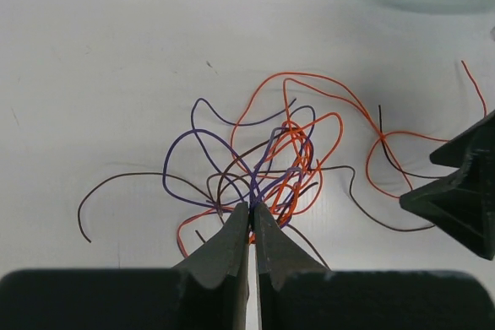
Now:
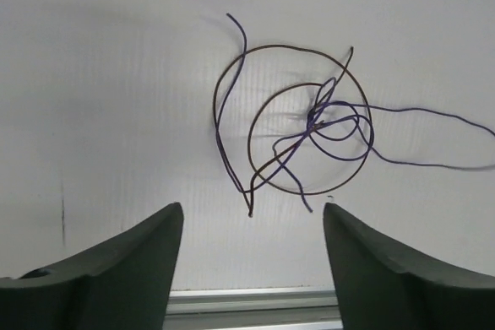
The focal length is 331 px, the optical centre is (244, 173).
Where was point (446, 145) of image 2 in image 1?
hidden
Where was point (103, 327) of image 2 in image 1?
on the gripper
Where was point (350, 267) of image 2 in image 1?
on the gripper
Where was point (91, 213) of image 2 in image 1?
hidden
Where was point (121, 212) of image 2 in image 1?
hidden
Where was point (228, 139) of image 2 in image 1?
hidden
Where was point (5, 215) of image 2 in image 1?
hidden
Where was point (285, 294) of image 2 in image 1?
out of view
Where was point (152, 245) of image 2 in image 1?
on the gripper
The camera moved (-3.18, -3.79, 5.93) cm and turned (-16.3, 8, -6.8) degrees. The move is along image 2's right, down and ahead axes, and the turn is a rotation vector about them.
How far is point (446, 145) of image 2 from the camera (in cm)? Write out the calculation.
Match in image 1: hidden, so can't triangulate
Estimated depth: about 30.0 cm
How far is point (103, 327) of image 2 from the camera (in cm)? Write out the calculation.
Match in image 1: it moves with the camera, so can't triangulate
Estimated depth: about 7.5 cm
